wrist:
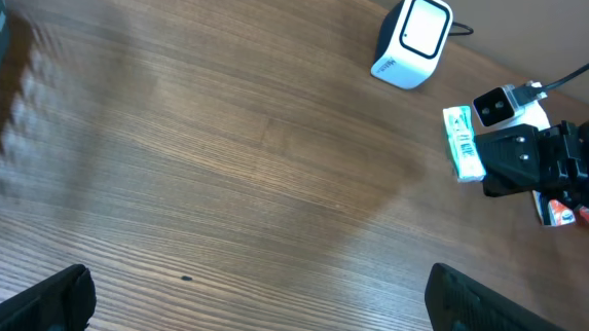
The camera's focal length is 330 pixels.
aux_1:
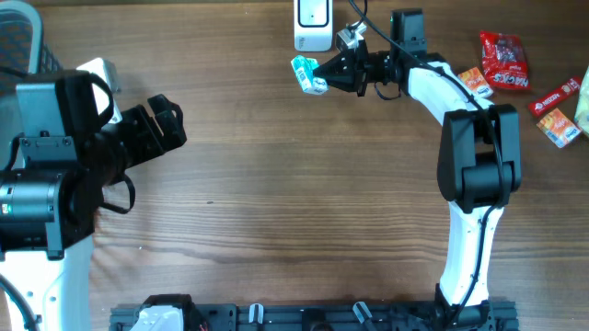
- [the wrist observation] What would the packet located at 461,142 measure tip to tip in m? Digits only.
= 0.080
